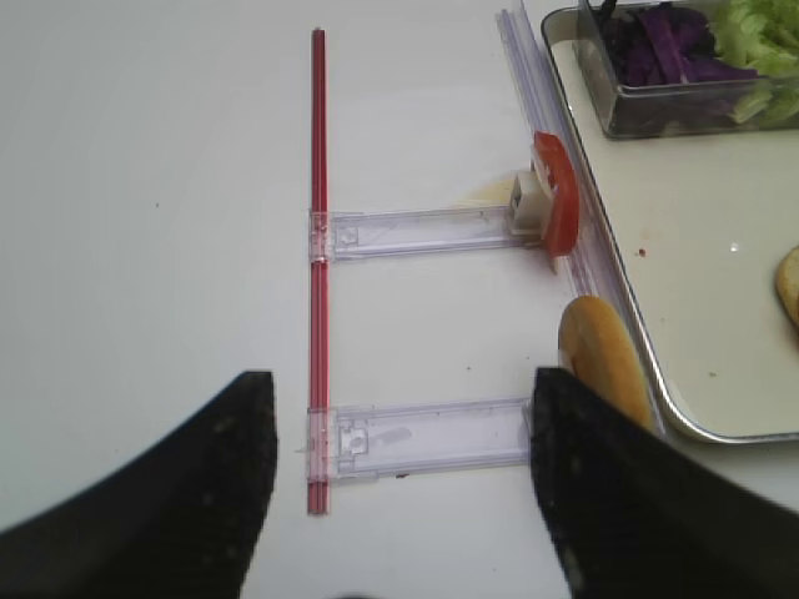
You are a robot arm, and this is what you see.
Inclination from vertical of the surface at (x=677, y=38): 72°
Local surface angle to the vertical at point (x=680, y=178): 89°
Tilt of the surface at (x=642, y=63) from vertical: 70°
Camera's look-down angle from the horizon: 59°
